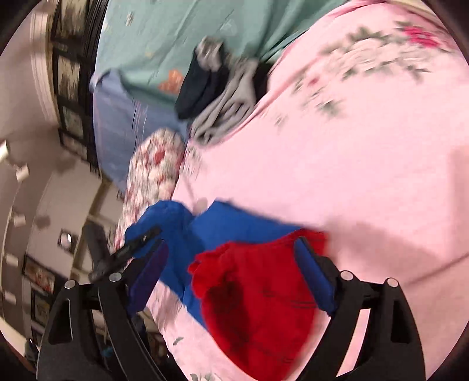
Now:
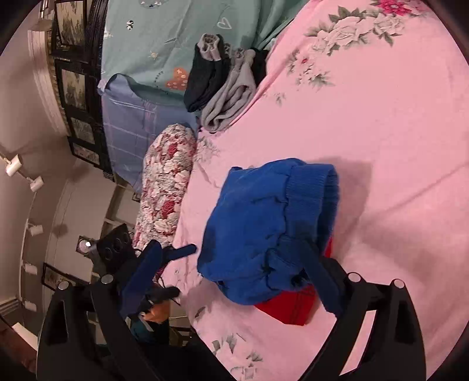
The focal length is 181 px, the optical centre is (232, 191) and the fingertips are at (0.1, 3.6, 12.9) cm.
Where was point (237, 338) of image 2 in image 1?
[215, 378]
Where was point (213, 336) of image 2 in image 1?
[191, 368]
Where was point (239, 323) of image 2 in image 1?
[218, 366]
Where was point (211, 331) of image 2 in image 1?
[189, 364]
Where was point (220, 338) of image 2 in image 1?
[198, 373]
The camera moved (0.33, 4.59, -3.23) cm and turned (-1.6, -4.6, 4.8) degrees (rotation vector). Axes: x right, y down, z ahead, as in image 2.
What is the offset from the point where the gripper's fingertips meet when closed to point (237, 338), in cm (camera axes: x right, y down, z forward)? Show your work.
Same point in image 1: (215, 378)
Lens distortion: too large to triangulate
Estimated depth: about 17.4 cm
Right of the camera: about 0.7 cm
Down from the camera: about 18.8 cm
Offset = (right, down, depth) - fingertips = (0.7, 18.8, 17.4) - (0.1, 3.6, 12.9) = (0.6, 15.2, 4.5) cm
Would the fingertips close on that exact spot? no
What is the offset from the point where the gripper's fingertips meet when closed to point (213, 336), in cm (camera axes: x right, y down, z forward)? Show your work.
Same point in image 1: (191, 368)
Lens distortion: too large to triangulate
Estimated depth: about 21.0 cm
Right of the camera: about -2.8 cm
Down from the camera: about 22.1 cm
Offset = (right, down, depth) - fingertips = (-2.8, 22.1, 21.0) - (0.1, 3.6, 12.9) = (-2.9, 18.5, 8.1) cm
Would the fingertips close on that exact spot? no
